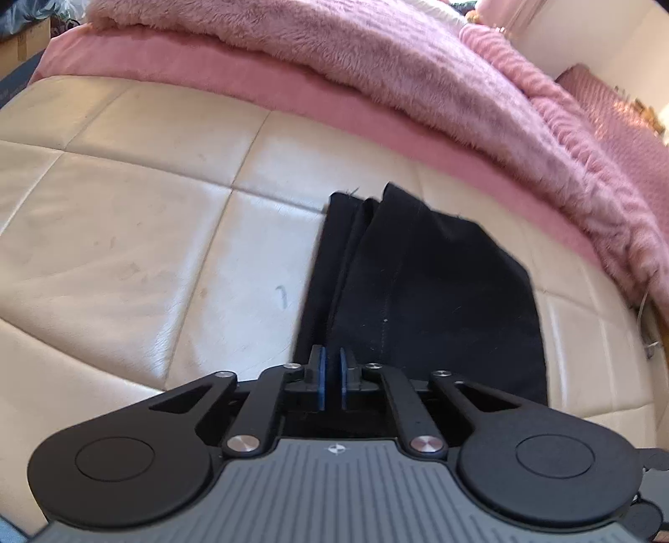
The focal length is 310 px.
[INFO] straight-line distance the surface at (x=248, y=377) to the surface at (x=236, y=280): 7.0 centimeters.
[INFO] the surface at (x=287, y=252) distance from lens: 24.1 centimeters.
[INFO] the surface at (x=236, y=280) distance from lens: 21.4 centimeters.
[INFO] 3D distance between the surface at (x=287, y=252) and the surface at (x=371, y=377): 15.6 centimeters.
